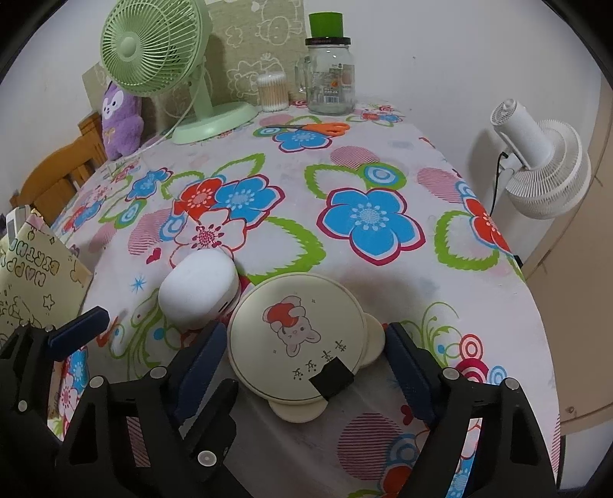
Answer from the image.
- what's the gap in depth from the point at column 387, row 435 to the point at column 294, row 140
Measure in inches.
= 7.4
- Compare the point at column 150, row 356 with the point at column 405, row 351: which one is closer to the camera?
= point at column 405, row 351
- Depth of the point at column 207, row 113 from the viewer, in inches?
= 13.6
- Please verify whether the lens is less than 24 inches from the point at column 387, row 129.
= Yep.
